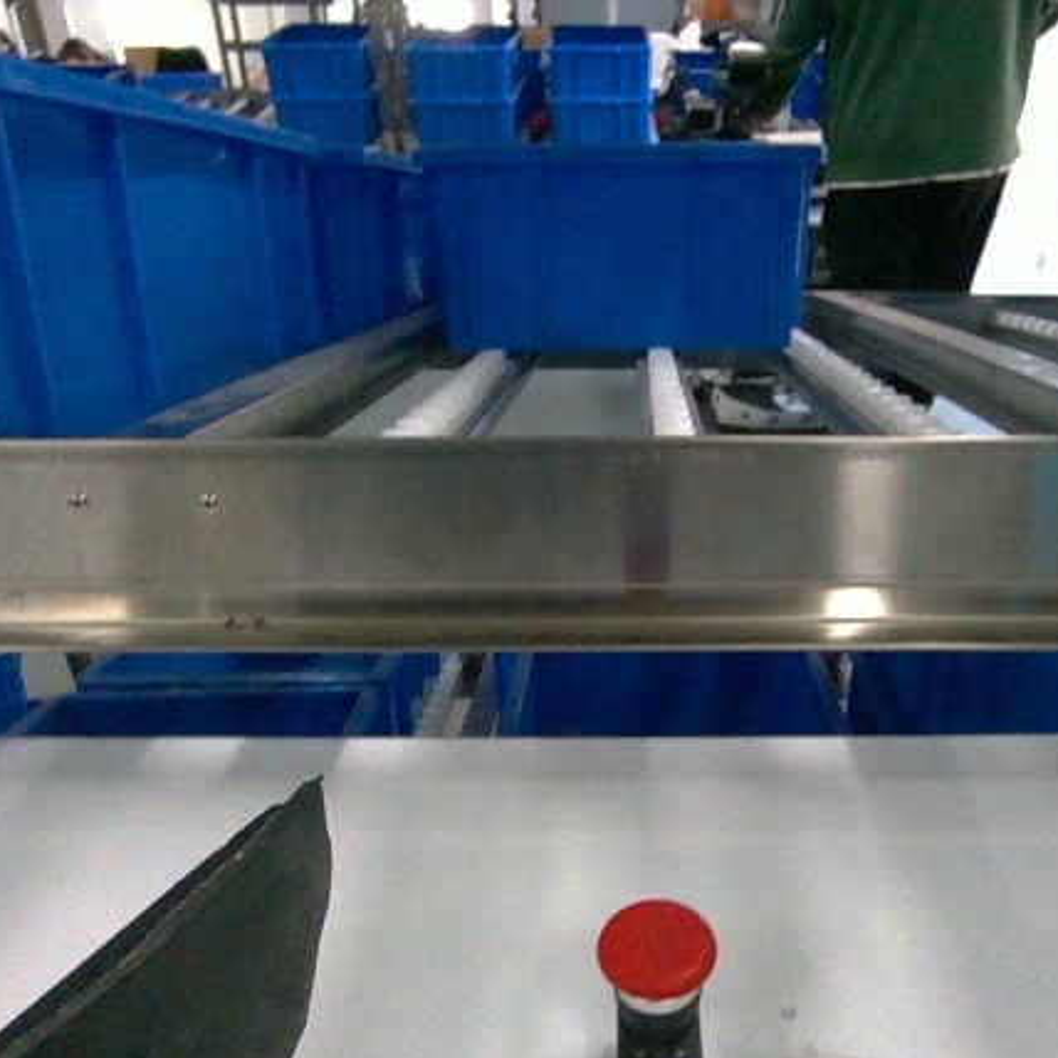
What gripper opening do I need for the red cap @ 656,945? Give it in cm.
3.7 centimetres
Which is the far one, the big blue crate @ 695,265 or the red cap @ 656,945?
the big blue crate
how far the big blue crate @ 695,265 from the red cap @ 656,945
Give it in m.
0.707 metres
